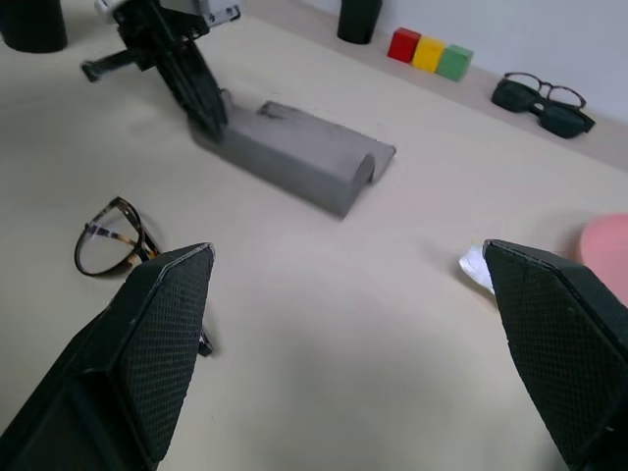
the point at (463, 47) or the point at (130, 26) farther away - the point at (463, 47)
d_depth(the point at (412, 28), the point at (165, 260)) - 592 millimetres
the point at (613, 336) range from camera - 60 millimetres
